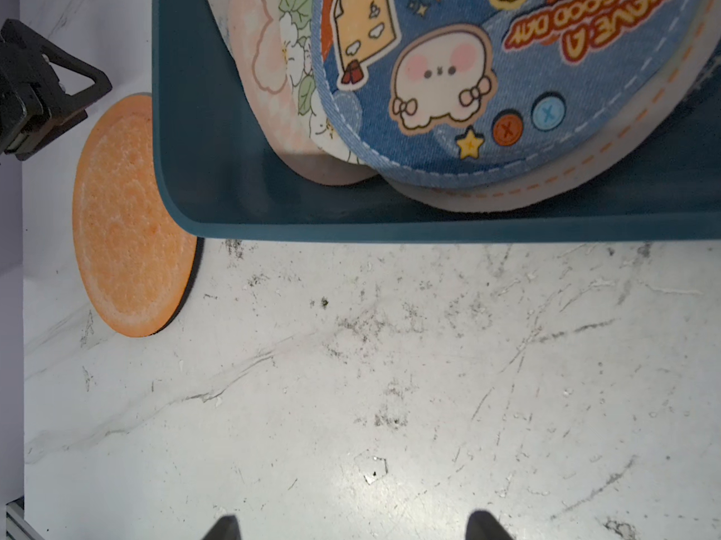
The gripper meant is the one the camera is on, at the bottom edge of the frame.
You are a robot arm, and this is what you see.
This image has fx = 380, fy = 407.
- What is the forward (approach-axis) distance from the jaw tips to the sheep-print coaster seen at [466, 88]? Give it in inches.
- 5.6 in
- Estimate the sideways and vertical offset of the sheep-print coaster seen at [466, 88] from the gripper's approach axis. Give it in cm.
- Right: 5.3 cm and up: 10.1 cm
